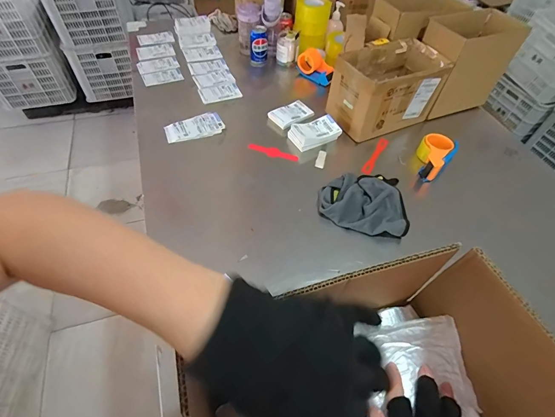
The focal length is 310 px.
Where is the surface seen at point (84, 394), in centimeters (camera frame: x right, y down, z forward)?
(-75.2, 72.5, 121.5)

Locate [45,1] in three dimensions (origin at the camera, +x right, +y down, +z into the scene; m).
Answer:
(-1.104, -0.985, 1.480)

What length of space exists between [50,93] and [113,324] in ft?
4.655

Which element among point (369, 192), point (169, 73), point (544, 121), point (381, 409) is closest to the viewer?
point (381, 409)

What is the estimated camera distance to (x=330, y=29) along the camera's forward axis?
3.946ft

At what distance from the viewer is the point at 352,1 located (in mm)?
1172

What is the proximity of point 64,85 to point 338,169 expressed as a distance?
1.763m

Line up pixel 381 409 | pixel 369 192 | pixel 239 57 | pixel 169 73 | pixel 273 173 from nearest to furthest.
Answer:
1. pixel 381 409
2. pixel 369 192
3. pixel 273 173
4. pixel 169 73
5. pixel 239 57

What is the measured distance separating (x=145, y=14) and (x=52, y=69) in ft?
2.404

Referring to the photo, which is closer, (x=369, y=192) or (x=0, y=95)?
(x=369, y=192)

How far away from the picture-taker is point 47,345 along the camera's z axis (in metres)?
1.221

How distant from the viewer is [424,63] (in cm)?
92.0

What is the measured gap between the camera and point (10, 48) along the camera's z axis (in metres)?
1.568

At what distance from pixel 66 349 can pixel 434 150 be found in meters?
1.516

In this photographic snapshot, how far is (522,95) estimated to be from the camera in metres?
1.742

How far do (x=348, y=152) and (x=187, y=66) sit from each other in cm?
65.0

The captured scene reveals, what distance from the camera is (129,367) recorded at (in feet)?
4.186

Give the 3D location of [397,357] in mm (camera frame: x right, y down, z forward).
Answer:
(142, 176, 368)

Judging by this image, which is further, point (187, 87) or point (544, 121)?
point (544, 121)

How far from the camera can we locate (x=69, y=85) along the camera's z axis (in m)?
1.818

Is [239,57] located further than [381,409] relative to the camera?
Yes

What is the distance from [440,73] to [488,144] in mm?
308

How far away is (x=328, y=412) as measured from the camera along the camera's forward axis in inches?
8.24
